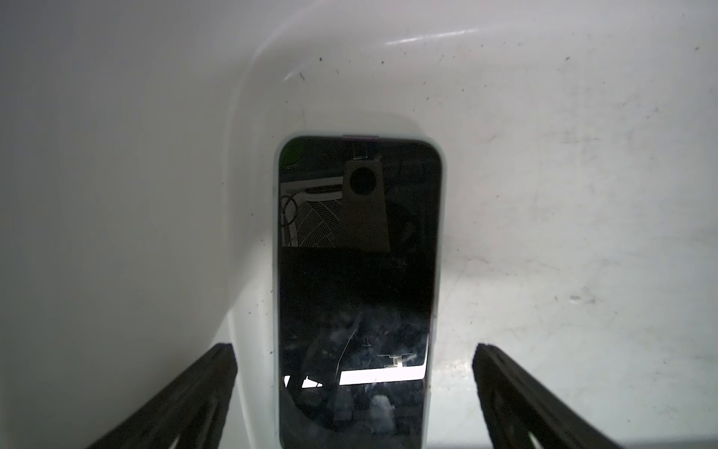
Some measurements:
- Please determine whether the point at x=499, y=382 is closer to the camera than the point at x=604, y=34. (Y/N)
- Y
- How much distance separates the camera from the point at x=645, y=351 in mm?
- ~119 millimetres
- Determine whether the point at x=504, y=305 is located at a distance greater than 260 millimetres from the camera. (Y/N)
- N
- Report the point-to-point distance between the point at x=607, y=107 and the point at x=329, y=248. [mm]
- ~133 millimetres
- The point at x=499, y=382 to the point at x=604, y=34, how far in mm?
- ~135 millimetres
